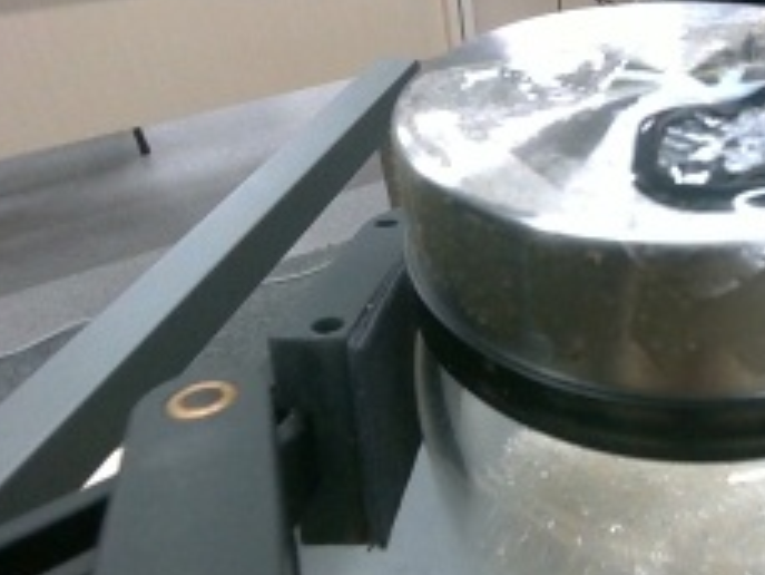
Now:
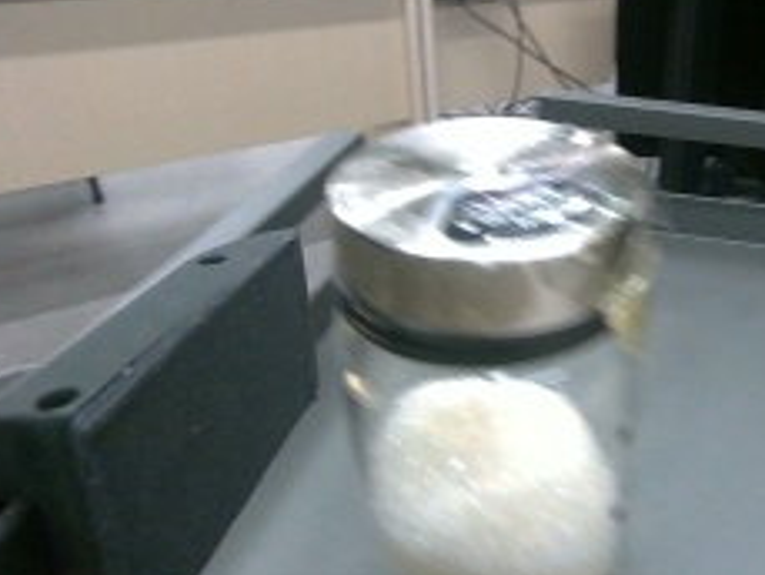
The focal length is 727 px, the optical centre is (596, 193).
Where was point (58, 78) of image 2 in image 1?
[91, 28]
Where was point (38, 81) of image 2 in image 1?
[72, 33]
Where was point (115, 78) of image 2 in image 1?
[147, 26]
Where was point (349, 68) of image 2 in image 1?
[382, 4]
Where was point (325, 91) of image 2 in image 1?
[360, 30]
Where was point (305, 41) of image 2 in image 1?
out of view
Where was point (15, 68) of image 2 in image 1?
[47, 20]
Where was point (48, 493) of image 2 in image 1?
on the gripper
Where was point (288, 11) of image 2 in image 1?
out of view
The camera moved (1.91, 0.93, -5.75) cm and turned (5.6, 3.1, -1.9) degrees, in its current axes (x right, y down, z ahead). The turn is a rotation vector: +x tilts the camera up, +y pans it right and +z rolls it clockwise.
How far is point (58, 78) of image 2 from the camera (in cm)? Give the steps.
Match in image 1: (91, 28)
Lens distortion: small
Without the rotation = (91, 28) rotated by (-5.6, -3.1, 1.9) degrees = (45, 79)
Shift in x = 45 − 58 = -13 px
Pixels from centre = 45 − 596 = -551 px
Depth = (focal length × move right − pixels from centre × move ahead) / shift = (727 × 1.91 − (-551) × (-5.75)) / (-13) = (1388.57 − 3168.25) / (-13) = -1779.68 / (-13) = 136.9 cm
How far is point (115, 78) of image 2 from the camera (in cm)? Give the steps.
Match in image 1: (147, 26)
Lens distortion: small
Without the rotation = (147, 26) rotated by (-5.6, -3.1, 1.9) degrees = (105, 79)
Shift in x = 105 − 115 = -10 px
Pixels from centre = 105 − 596 = -491 px
Depth = (focal length × move right − pixels from centre × move ahead) / shift = (727 × 1.91 − (-491) × (-5.75)) / (-10) = (1388.57 − 2823.25) / (-10) = -1434.68 / (-10) = 143.5 cm
